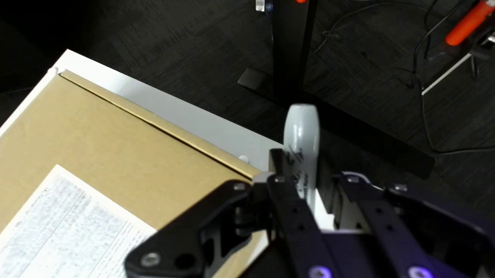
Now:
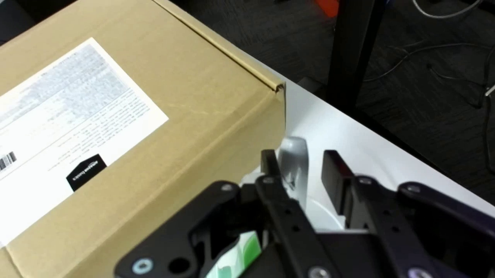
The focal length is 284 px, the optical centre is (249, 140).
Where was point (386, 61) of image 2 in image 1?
[317, 34]
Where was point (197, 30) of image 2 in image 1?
[174, 135]
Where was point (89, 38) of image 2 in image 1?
[54, 167]
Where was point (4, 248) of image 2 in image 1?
out of view
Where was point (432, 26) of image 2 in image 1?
out of view
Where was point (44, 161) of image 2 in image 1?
out of view
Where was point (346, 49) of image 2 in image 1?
[287, 47]
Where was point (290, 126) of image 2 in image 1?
hidden
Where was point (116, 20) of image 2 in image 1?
[78, 136]
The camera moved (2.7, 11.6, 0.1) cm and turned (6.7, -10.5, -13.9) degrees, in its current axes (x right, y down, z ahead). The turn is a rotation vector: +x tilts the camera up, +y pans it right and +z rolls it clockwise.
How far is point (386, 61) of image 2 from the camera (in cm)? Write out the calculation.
Match in image 1: (317, 34)
Lens distortion: small
Without the rotation = (317, 34) rotated by (-6.7, 10.5, 13.9) degrees = (392, 90)
Parallax in y = 90 - 61 = 29 px
Pixels from centre = 90 - 140 = -50 px
Depth = (focal length × move down - pixels from centre × move ahead) / parallax = (284 × 11.6 - (-50) × 0.1) / 29 = (3294.4 - (-5)) / 29 = 3299.4 / 29 = 113.8 cm
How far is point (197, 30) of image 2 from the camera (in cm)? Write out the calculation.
Match in image 1: (174, 135)
Lens distortion: small
Without the rotation = (174, 135) rotated by (-6.7, 10.5, 13.9) degrees = (226, 156)
Parallax in y = 156 - 30 = 126 px
Pixels from centre = 156 - 140 = 16 px
Depth = (focal length × move down - pixels from centre × move ahead) / parallax = (284 × 11.6 - 16 × 0.1) / 126 = (3294.4 - 1.6) / 126 = 3292.8 / 126 = 26.1 cm
